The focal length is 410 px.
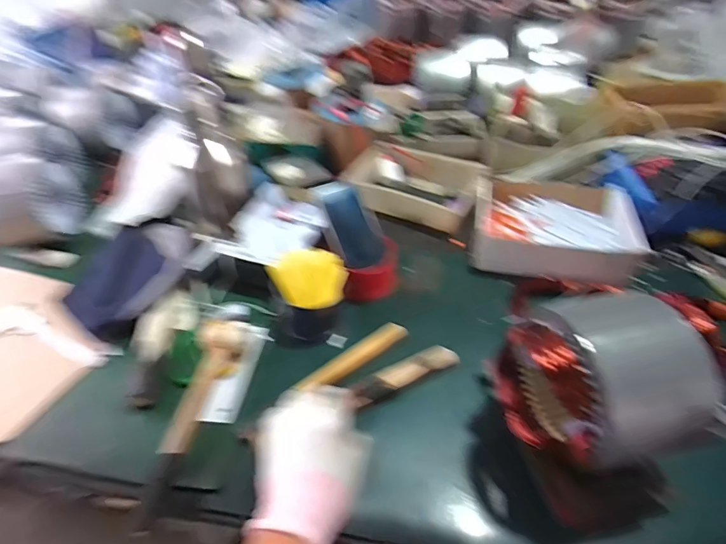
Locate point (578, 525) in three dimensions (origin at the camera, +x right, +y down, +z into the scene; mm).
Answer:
(226, 266, 435)

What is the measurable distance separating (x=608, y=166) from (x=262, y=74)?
0.90 m

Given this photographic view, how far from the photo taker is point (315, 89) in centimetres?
108.4

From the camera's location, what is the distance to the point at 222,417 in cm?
53.1

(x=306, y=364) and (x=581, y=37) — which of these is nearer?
(x=306, y=364)

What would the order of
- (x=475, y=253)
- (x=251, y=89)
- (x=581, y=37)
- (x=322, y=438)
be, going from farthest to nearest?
(x=251, y=89)
(x=581, y=37)
(x=475, y=253)
(x=322, y=438)

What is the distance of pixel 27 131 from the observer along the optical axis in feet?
2.89

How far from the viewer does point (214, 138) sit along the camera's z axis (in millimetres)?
727

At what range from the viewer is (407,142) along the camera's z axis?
3.350 ft

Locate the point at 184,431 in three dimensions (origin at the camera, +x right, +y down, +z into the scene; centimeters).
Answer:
(-21.9, 19.6, 50.6)

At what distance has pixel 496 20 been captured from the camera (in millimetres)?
1359

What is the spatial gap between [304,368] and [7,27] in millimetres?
1358

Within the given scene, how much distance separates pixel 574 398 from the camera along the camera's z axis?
355 mm

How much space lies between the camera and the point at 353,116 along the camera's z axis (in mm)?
890

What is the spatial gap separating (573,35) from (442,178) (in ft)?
1.73

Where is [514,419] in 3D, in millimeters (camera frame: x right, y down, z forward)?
(160, 156, 437)

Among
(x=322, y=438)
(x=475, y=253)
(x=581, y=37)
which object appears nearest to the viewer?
(x=322, y=438)

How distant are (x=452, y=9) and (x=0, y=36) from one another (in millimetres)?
1416

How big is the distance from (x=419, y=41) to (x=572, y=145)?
0.73 m

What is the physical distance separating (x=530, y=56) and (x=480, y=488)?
1.13 metres

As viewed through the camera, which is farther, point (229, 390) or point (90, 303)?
point (90, 303)

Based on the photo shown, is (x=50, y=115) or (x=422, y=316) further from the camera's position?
(x=50, y=115)

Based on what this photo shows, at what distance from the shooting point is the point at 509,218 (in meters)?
0.74
